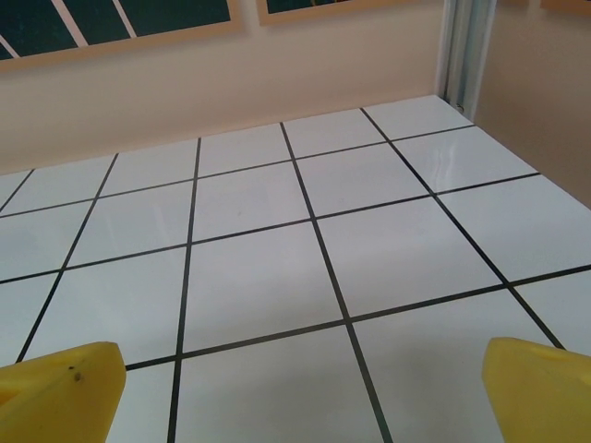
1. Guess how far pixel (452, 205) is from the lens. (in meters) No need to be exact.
0.28
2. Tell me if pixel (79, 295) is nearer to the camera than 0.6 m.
yes
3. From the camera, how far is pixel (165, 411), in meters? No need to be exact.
0.18
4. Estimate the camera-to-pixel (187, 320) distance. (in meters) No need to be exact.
0.23
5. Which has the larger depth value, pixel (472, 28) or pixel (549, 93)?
pixel (472, 28)
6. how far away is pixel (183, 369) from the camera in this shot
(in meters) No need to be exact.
0.20
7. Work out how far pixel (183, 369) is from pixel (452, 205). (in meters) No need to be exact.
0.22
